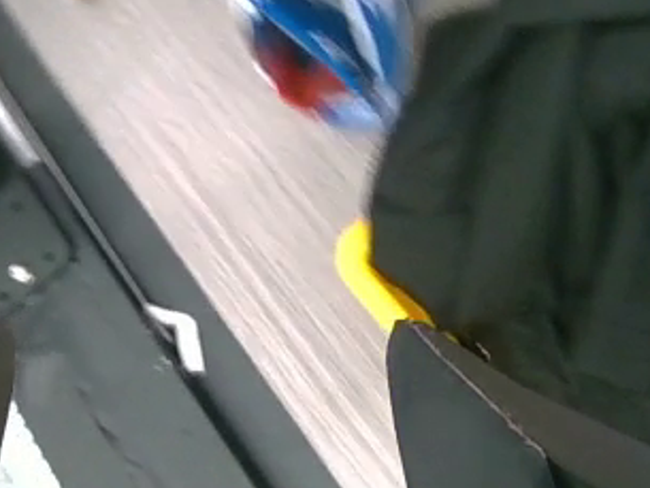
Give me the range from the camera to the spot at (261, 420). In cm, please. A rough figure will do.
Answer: I'd say 48 centimetres.
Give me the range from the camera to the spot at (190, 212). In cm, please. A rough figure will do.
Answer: I'd say 49 centimetres.
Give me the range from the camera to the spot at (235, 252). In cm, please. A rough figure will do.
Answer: I'd say 48 centimetres.
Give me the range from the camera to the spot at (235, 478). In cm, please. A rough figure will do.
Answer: I'd say 46 centimetres.
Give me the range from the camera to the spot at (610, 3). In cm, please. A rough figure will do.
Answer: I'd say 31 centimetres.
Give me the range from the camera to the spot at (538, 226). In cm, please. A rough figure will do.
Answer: I'd say 37 centimetres.
